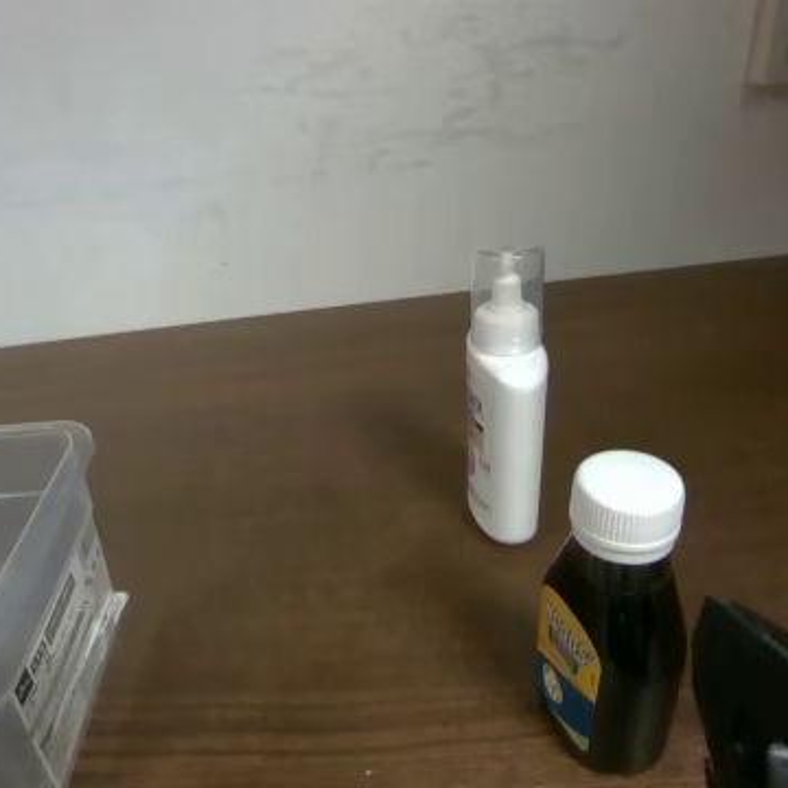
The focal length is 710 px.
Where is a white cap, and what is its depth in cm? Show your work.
Position in the image: (631, 491)
Opposite edges: (627, 452), (627, 563)
Size in pixels = 563 - 452 = 111 px
Real size ≈ 3.3 cm
Depth = focal length × real size / size in pixels = 710 × 3.3 / 111 = 21.1 cm
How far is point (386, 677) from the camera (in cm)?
29.3
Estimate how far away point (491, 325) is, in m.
0.301
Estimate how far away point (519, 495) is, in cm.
33.1
